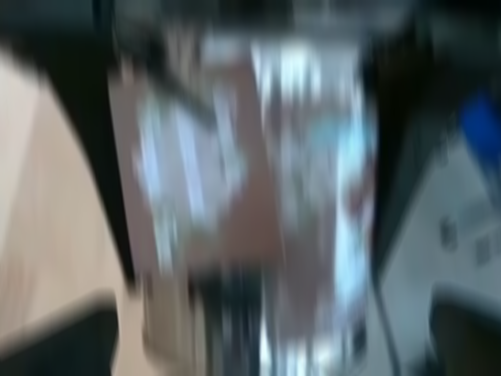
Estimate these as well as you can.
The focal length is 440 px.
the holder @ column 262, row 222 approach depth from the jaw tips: 1 cm
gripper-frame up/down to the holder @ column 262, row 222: up by 2 cm
